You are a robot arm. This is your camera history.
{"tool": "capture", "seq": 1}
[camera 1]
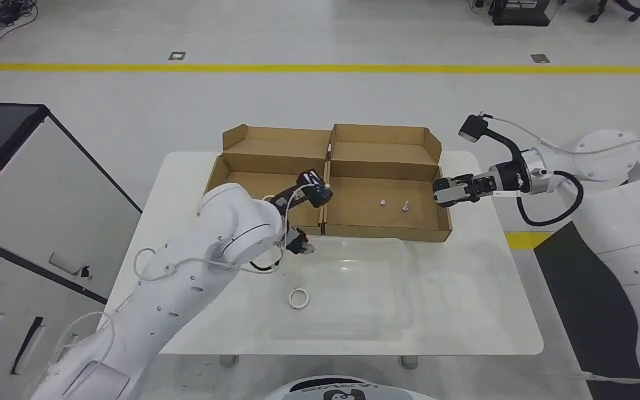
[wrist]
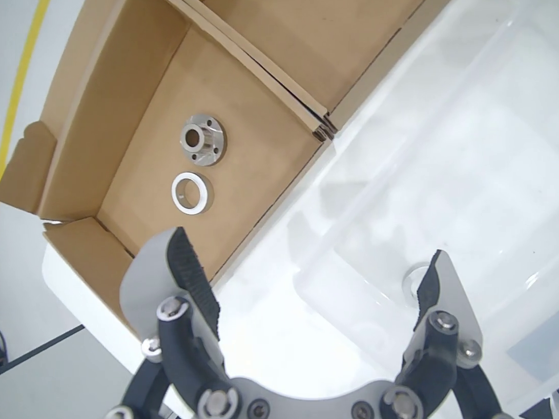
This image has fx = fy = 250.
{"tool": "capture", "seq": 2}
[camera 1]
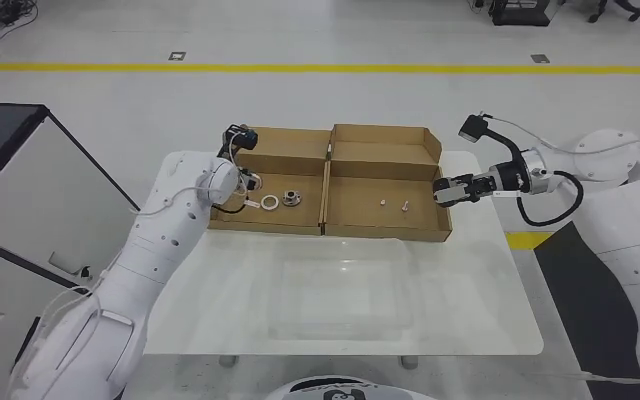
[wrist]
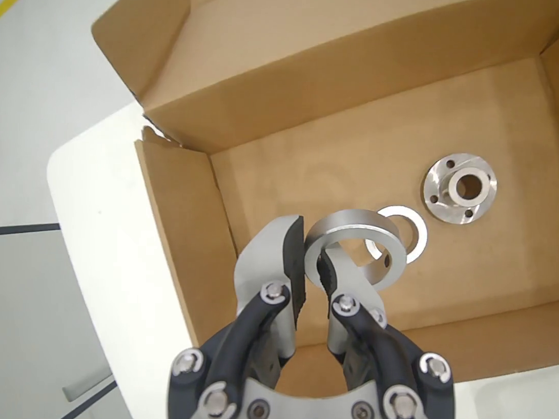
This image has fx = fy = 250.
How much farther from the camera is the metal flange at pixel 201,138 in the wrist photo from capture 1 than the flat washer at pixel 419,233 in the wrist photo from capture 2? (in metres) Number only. 0.059
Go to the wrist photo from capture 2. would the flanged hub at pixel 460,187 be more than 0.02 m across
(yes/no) Yes.
